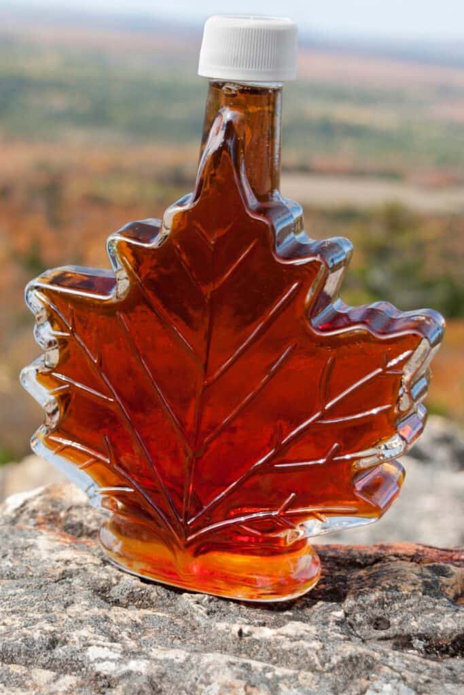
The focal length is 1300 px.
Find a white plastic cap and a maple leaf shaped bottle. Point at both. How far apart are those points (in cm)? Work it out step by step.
White plastic cap: at (248, 49), depth ≈ 36.5 cm
Maple leaf shaped bottle: at (227, 363), depth ≈ 39.0 cm
Difference in the image plane ≈ 8.9 cm
Depth difference = 39.0 − 36.5 = 2.5 cm
Total distance = √(difference in the image plane² + depth difference²) = √(8.9² + 2.5²) = 9.2 cm
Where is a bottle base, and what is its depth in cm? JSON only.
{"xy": [215, 567], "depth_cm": 40.5}
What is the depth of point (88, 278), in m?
0.405
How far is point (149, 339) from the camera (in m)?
0.396
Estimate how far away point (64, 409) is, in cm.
41.8
